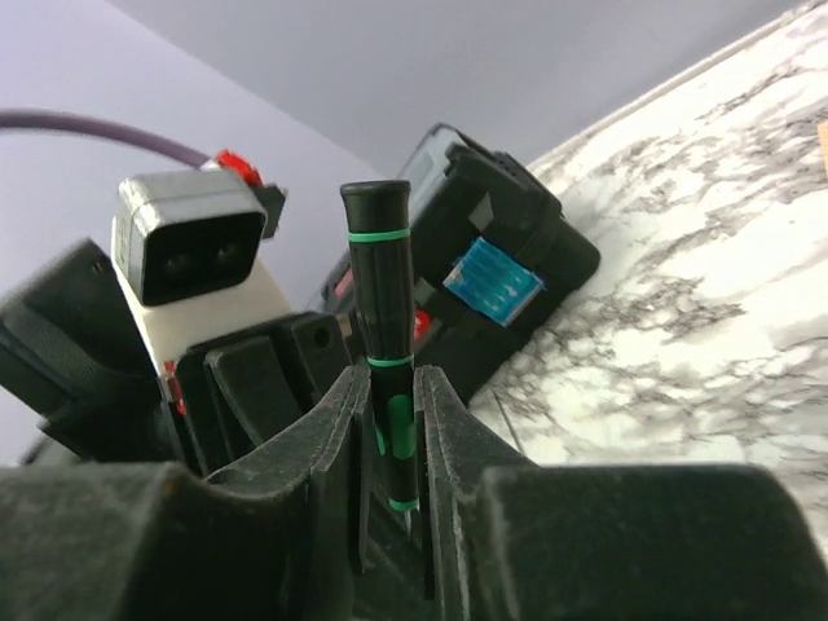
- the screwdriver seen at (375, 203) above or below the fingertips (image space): above
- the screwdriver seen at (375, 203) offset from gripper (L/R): left 0.2 inches
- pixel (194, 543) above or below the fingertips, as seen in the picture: below
